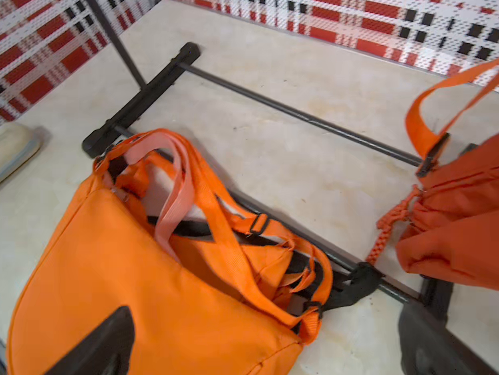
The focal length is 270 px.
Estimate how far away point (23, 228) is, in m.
0.440
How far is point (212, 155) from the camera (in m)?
0.474
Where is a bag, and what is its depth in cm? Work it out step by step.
Position in the image: (206, 293)
Opposite edges: (51, 239), (288, 371)
Size in the image = √((288 − 51)² + (371 − 239)²) = 271 px
True size ≈ 28.6 cm
Depth = focal length × true size ÷ size in the image = 270 × 28.6 ÷ 271 = 28.5 cm
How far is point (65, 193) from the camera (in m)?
0.466
